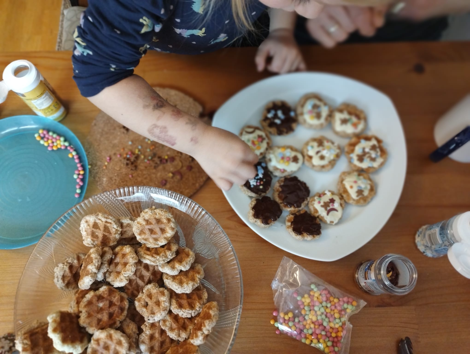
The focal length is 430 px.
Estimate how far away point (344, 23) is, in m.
0.733
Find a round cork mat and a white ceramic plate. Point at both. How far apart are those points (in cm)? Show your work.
Round cork mat: at (142, 154), depth ≈ 61.9 cm
White ceramic plate: at (315, 181), depth ≈ 65.9 cm
Offset across the image ≈ 26.0 cm
Depth offset = 65.9 − 61.9 = 4.0 cm
Distance = √(offset across the image² + depth offset²) = √(26.0² + 4.0²) = 26.3 cm
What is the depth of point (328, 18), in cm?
73.3
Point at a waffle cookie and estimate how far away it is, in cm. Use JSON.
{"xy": [103, 309], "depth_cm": 50.3}
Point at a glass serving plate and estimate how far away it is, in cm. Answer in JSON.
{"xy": [132, 205], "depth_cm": 56.2}
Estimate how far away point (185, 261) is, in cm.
52.8
